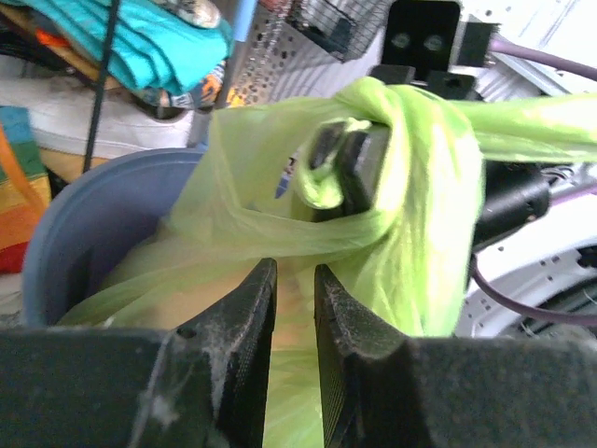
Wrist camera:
**Question:** Which one is closer up, the surface at (376, 63) or the bag at pixel (420, 215)?
**Answer:** the bag at pixel (420, 215)

**Question:** Camera-to-surface at (534, 20) range?
**Answer:** about 60.3 cm

**Question:** Is the distance from the camera to the surface at (221, 117) smaller than the distance from the camera to the surface at (121, 71)?
**Answer:** yes

